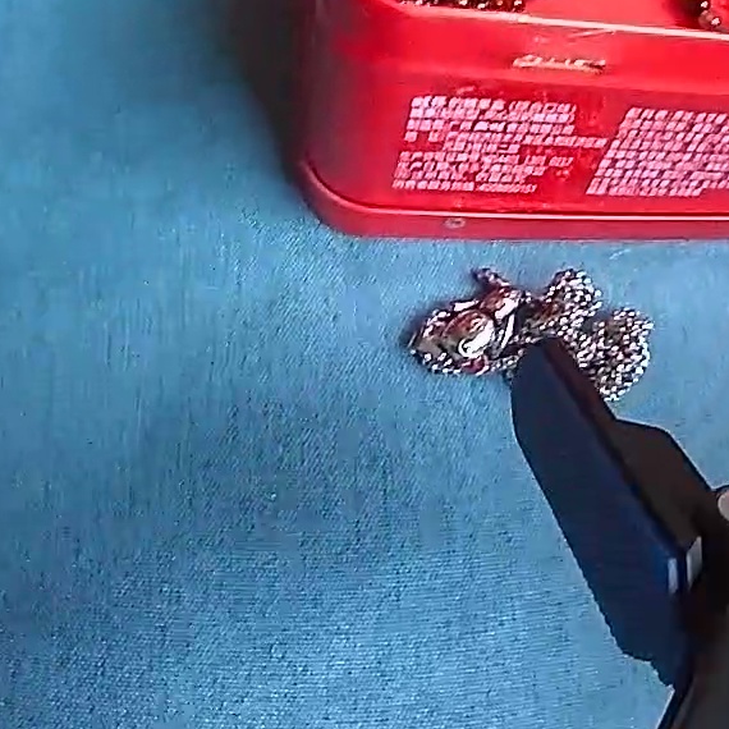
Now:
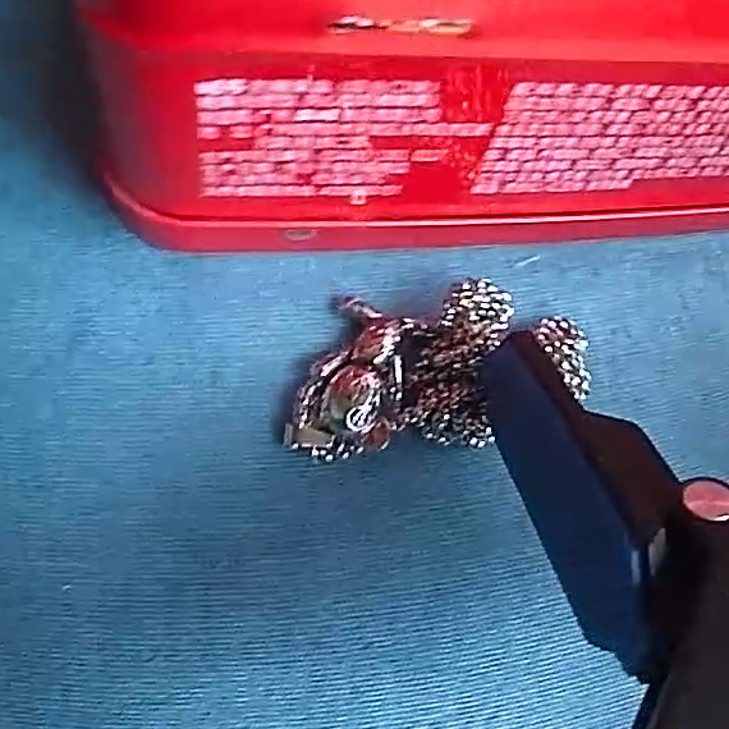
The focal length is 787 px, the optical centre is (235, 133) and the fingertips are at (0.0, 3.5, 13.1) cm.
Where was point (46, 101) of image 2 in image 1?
[244, 111]
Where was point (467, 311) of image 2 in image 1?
[564, 292]
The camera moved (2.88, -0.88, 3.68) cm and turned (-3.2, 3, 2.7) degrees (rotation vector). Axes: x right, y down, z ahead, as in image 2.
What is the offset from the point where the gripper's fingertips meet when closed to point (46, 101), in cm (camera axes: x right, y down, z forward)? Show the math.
In image 1: (244, 111)
Lens distortion: small
Without the rotation = (244, 111) rotated by (3.2, -3, -2.7) degrees = (201, 67)
Shift in x = 201 - 46 = 155 px
Pixels from centre = 201 - 235 = -34 px
Depth = (focal length * move right - pixels from centre * move ahead) / shift = (787 * 2.88 - (-34) * 3.68) / 155 = (2266.56 - (-125.12)) / 155 = 2391.68 / 155 = 15.4 cm
Right of the camera = (x - centre x) * depth / focal length = (46 - 235) * 15.4 / 787 = -3.7 cm
Down from the camera = (y - centre y) * depth / focal length = (101 - 133) * 15.4 / 787 = -0.6 cm
Offset = (right, down, depth) - fingertips = (-3.7, -0.6, 15.4) - (0.0, 3.5, 13.1) = (-3.7, -4.1, 2.3) cm
If I closed now, would that point be between the fingertips? no
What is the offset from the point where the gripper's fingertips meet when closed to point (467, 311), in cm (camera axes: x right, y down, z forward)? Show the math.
In image 1: (564, 292)
Lens distortion: large, but it mostly cancels out here
Without the rotation = (564, 292) rotated by (3.2, -3, -2.7) degrees = (520, 230)
Shift in y = 230 - 311 = -81 px
Pixels from centre = 230 - 133 = 97 px
Depth = (focal length * move down - pixels from centre * move ahead) / shift = (787 * (-0.88) - 97 * 3.68) / (-81) = (-692.56 - 356.96) / (-81) = -1049.52 / (-81) = 13.0 cm
Right of the camera: about 4.0 cm
Down from the camera: about 3.1 cm
Offset = (right, down, depth) - fingertips = (4.0, 3.1, 13.0) - (0.0, 3.5, 13.1) = (4.0, -0.4, -0.1) cm
If I closed now, would that point be between the fingertips? maybe
